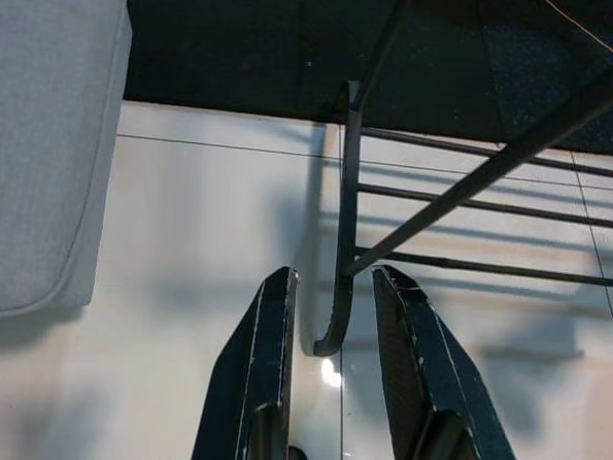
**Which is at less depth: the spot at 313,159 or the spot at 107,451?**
spot at 107,451

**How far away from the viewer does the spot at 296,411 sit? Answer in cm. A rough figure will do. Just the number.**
63

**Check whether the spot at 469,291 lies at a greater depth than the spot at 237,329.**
Yes.

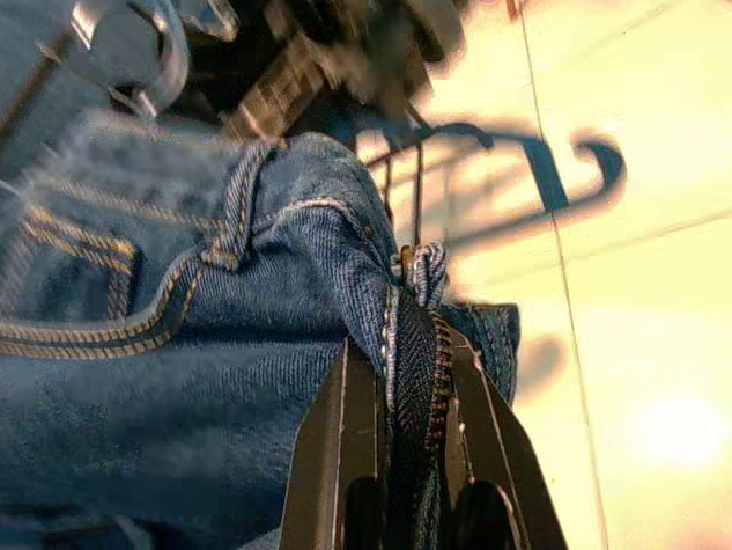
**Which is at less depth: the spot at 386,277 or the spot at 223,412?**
spot at 386,277

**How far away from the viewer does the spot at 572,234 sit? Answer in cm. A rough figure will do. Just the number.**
92

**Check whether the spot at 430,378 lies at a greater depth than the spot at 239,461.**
No.

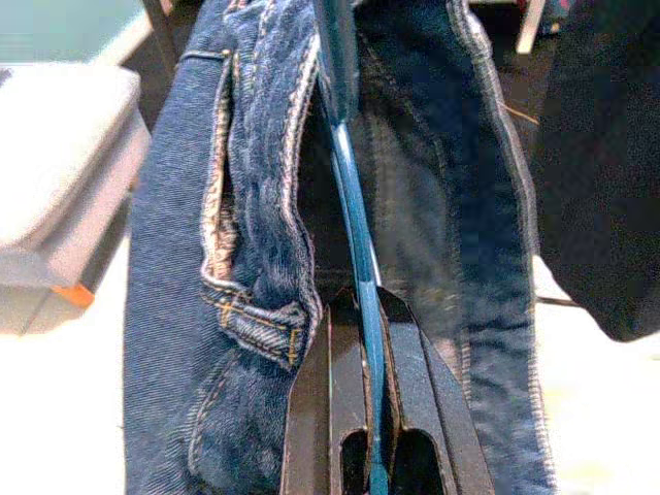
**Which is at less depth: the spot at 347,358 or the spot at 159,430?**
spot at 347,358

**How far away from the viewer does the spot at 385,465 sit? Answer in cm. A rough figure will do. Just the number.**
7

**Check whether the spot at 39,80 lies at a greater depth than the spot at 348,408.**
Yes.

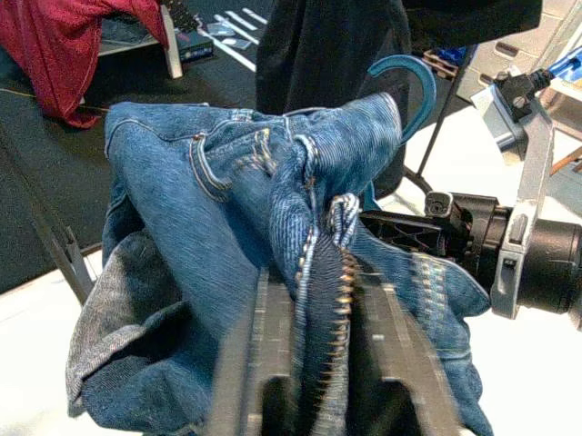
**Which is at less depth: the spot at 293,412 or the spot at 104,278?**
spot at 293,412

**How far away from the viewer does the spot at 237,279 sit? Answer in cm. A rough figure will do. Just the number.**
11

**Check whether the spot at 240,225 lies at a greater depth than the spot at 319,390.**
Yes.

